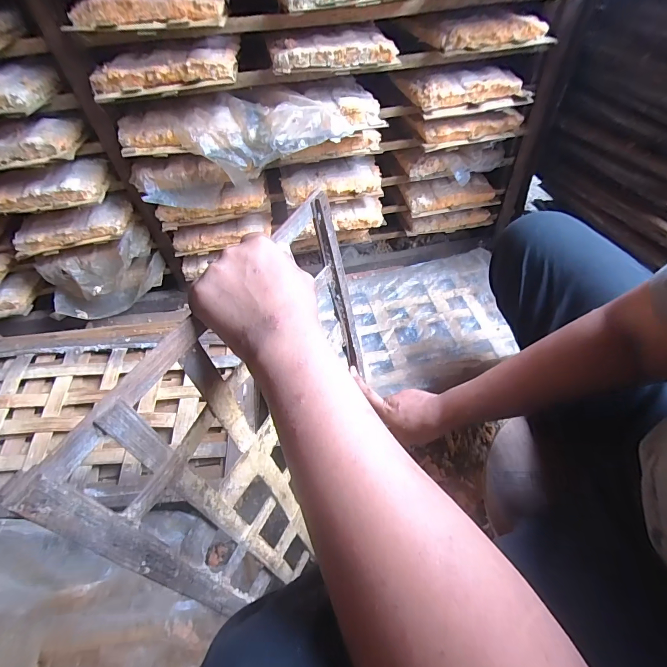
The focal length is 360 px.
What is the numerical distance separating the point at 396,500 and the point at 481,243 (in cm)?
104.0

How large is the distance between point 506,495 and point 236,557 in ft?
1.023

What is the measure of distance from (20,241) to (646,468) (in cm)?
103.4

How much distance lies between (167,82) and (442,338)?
26.78 inches

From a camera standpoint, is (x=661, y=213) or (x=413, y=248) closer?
(x=661, y=213)

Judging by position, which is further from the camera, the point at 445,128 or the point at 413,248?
the point at 413,248

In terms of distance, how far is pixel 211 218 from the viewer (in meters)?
0.765

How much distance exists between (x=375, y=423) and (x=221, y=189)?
67.8 cm

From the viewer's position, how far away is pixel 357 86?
70.4 centimetres

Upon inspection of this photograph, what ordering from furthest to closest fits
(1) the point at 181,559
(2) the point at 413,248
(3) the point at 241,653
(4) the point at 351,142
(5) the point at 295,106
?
(2) the point at 413,248 > (4) the point at 351,142 > (5) the point at 295,106 > (1) the point at 181,559 > (3) the point at 241,653

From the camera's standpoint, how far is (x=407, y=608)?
133mm

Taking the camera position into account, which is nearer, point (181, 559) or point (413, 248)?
point (181, 559)

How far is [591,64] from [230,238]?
818 mm

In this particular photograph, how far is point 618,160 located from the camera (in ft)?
2.457

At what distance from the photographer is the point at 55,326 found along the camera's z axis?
3.054 ft

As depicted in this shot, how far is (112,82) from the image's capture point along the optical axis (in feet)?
1.901

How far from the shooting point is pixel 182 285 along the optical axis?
3.170 feet

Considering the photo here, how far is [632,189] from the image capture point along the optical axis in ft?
2.480

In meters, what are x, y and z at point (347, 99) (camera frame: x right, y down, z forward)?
(0.027, -0.446, 0.688)

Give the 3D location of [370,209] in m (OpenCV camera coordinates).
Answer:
(0.087, -0.293, 0.853)

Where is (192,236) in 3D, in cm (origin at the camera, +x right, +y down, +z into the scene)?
(-31.4, -21.7, 80.5)

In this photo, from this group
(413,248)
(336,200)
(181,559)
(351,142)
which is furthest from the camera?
(413,248)

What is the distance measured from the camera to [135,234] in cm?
79.7
